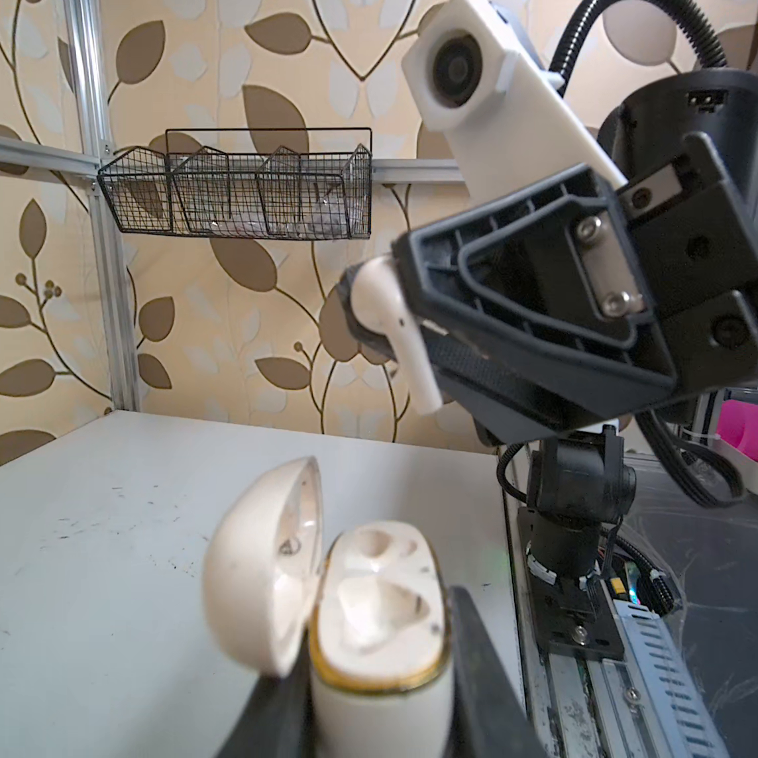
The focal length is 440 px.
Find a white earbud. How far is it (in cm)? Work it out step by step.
Location: (379, 303)
Edge pixels: (363, 265), (425, 414)
Apparent size = sqrt((425 - 363)^2 + (414 - 265)^2) = 161 px
Actual size ≈ 3.2 cm
Depth = focal length * actual size / apparent size = 440 * 3.2 / 161 = 8.7 cm
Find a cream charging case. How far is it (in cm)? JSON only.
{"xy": [366, 596], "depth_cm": 7.5}
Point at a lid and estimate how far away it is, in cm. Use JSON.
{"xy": [264, 554], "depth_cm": 6.6}
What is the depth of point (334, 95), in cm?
69.4
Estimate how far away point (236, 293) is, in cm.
81.5
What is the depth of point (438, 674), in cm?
6.2
